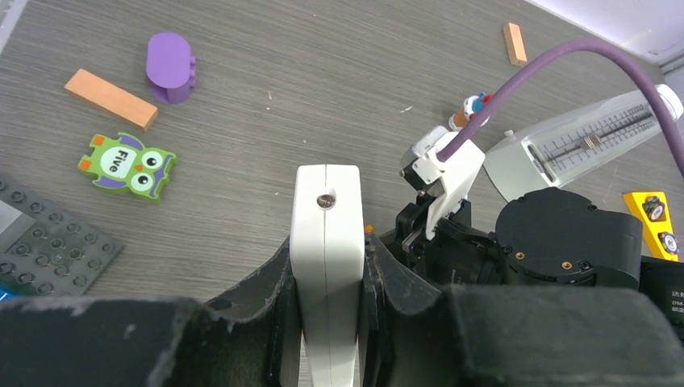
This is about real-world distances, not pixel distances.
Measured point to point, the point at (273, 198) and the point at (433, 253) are 17.7 cm apart.
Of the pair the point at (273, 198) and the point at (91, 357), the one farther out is the point at (273, 198).
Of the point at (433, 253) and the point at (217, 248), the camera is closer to the point at (433, 253).
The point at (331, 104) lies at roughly 43.5 cm from the camera.
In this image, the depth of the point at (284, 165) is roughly 38.9 cm.
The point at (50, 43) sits 33.4 cm from the camera.
